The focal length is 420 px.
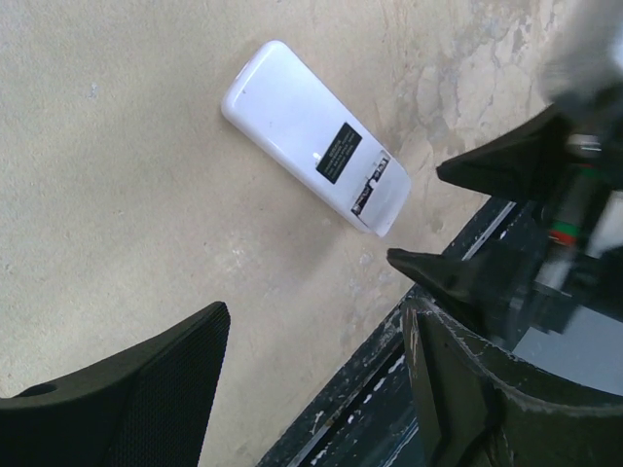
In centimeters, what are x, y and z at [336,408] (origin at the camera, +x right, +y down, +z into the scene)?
(1.9, 13.4, 31.8)

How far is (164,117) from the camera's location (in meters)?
0.230

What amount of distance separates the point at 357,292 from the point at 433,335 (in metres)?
0.204

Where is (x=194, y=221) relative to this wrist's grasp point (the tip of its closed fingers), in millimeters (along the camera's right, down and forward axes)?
(-70, -33, 97)

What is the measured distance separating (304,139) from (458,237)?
181 millimetres

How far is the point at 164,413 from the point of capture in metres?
0.092

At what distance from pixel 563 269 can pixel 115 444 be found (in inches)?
5.23

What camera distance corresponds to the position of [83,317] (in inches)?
8.85

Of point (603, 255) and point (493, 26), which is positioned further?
point (493, 26)

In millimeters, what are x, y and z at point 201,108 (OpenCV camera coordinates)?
(-61, -70, 238)

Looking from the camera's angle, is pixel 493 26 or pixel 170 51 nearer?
pixel 170 51

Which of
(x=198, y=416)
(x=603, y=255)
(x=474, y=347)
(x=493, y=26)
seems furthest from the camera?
(x=493, y=26)

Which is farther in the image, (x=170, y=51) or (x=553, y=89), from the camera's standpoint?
(x=170, y=51)

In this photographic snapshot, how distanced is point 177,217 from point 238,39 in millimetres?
107

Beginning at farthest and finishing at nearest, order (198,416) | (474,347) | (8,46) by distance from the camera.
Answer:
(8,46), (198,416), (474,347)

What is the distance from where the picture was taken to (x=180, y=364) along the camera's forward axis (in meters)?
0.101

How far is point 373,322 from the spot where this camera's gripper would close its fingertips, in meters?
0.186

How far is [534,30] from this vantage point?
0.368 metres

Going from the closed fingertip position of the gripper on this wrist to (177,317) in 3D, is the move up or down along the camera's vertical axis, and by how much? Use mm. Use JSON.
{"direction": "down", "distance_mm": 23}

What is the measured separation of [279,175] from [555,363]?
39.9cm

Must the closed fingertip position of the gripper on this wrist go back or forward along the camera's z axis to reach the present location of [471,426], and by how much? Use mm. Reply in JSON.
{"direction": "back", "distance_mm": 71}

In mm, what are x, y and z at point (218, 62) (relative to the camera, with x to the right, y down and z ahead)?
(-52, -96, 239)

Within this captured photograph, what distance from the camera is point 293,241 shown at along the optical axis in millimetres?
279

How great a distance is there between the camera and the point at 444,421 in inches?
3.76

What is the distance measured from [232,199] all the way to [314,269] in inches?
2.98

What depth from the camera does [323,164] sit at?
0.260 m

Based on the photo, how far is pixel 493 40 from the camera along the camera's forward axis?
0.343 meters
